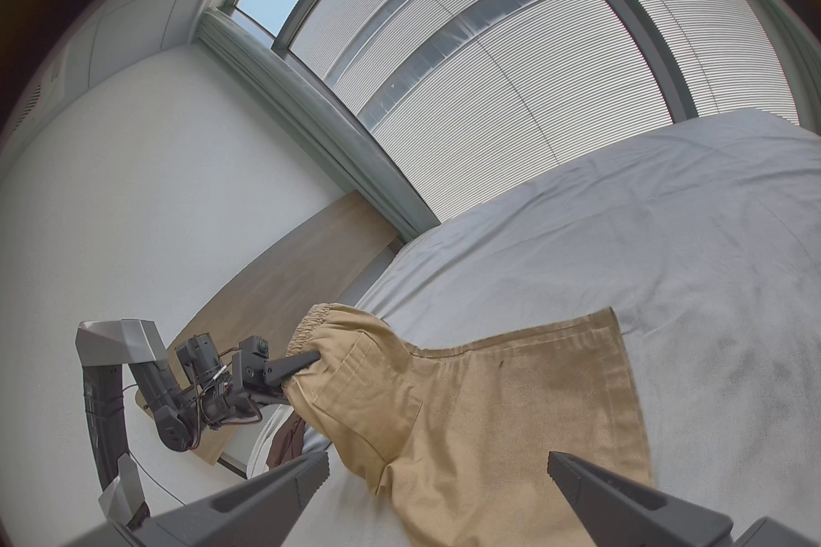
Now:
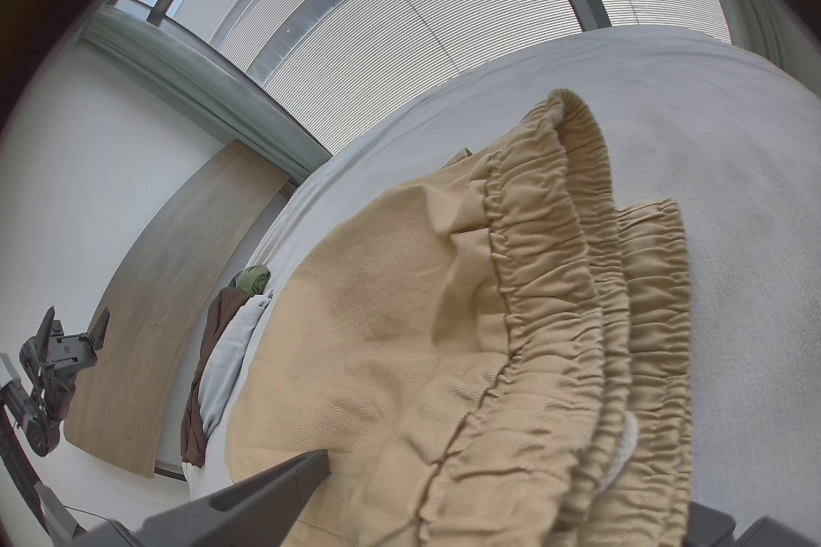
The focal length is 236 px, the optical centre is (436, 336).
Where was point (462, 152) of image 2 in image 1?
[606, 310]
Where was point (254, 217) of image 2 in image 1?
[364, 264]
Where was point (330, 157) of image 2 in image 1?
[437, 224]
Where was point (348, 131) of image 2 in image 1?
[455, 200]
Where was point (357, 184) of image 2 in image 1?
[490, 280]
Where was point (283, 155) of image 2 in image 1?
[395, 214]
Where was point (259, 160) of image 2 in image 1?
[374, 213]
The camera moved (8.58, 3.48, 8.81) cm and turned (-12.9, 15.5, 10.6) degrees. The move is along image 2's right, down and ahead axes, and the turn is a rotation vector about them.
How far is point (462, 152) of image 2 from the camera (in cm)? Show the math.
In image 1: (606, 310)
Lens distortion: too large to triangulate
Estimated depth ≈ 15.5 cm
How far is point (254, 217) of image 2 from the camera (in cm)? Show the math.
In image 1: (364, 264)
Lens distortion: too large to triangulate
Estimated depth ≈ 86.6 cm
